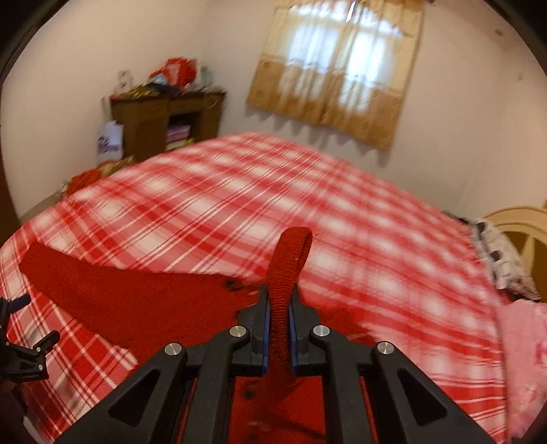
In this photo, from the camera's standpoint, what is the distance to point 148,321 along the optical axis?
0.25 m

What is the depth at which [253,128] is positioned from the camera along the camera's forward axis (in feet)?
6.77

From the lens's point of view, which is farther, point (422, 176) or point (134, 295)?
point (422, 176)

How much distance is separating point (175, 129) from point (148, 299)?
194.3 cm

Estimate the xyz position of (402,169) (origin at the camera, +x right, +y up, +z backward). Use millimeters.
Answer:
(1195, 618, -1651)

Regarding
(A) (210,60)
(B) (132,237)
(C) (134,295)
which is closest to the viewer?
(C) (134,295)

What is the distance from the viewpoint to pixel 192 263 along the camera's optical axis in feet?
1.20

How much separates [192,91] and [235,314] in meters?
2.03

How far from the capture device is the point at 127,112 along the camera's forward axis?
1.17 m

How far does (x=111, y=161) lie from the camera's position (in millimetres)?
1381

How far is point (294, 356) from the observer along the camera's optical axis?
70mm

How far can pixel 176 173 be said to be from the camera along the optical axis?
590 millimetres

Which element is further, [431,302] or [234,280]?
[431,302]

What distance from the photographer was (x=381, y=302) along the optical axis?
0.38 metres

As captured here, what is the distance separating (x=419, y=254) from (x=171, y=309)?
2.247 feet

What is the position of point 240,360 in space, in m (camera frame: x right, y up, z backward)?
(-0.013, -0.046, -0.067)

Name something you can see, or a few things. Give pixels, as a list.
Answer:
- pink pillow (523,359)

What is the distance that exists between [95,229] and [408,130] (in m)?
2.15
